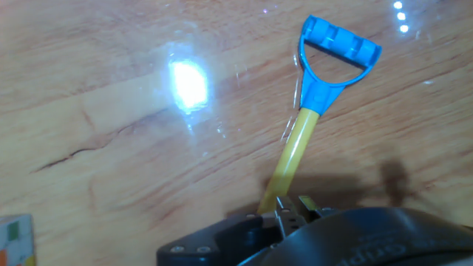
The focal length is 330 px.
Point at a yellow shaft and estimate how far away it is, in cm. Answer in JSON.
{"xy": [307, 117], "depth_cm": 31.1}
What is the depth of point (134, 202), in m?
0.328
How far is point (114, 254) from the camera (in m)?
0.327
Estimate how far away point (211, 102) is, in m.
0.331
